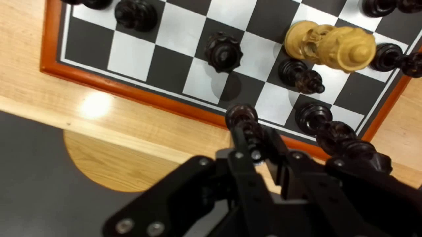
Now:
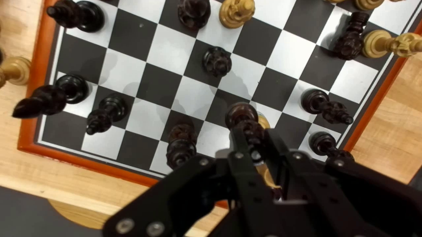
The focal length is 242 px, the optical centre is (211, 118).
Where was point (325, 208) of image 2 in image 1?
on the gripper
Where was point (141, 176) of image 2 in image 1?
[174, 102]
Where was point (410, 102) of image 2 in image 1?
out of view
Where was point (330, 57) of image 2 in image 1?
out of view
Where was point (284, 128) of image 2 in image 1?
hidden
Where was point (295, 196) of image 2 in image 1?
on the gripper
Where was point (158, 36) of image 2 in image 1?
out of view
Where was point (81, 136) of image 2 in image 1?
[107, 53]
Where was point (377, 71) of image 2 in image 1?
out of view
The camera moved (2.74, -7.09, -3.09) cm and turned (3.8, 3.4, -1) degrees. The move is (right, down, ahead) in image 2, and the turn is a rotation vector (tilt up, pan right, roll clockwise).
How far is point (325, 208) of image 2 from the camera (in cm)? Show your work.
Match in image 1: it moves with the camera, so can't triangulate
Estimated depth ≈ 8.2 cm
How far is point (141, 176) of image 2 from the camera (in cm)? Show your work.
Match in image 1: (174, 102)
Lens distortion: small
Corrected for the turn = (174, 102) rotated by (-3.8, -3.4, 1) degrees = (159, 117)
Disparity in y = 117 - 176 = -59 px
Pixels from centre = 117 - 118 = -1 px
Depth = (focal length · move down - pixels from centre · move ahead) / disparity = (242 · (-7.09) - (-1) · (-3.09)) / (-59) = (-1715.78 - 3.09) / (-59) = -1718.87 / (-59) = 29.1 cm
